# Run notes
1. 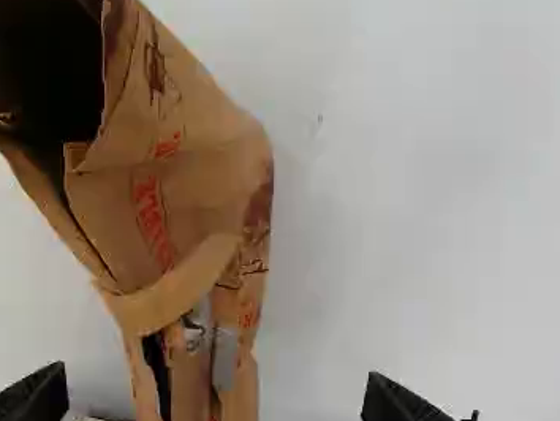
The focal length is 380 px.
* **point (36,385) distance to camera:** 0.128 meters
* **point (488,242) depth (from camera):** 0.535 meters
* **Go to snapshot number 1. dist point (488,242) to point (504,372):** 0.225 meters
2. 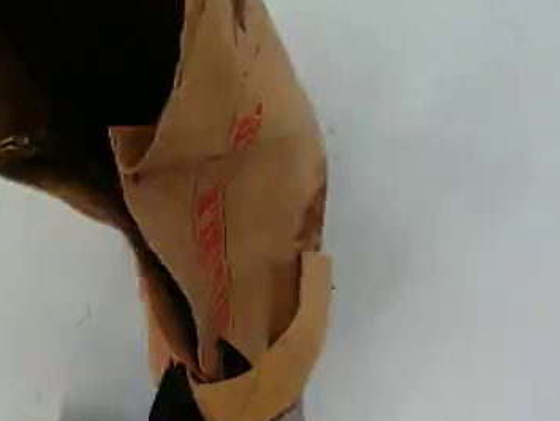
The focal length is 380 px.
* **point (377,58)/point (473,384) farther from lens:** point (473,384)
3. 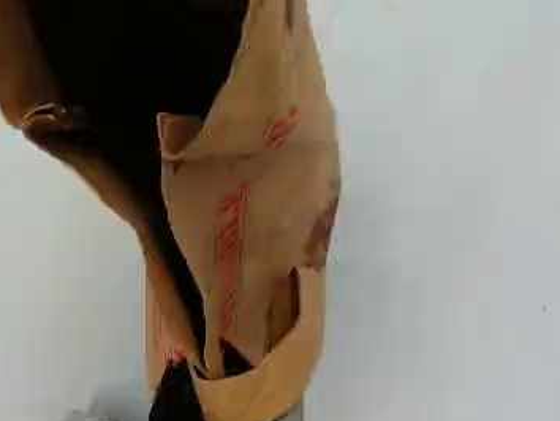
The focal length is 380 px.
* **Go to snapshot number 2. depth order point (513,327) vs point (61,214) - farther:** point (513,327)
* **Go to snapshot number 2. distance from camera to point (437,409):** 0.555 meters
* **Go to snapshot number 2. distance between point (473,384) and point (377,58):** 0.451 meters
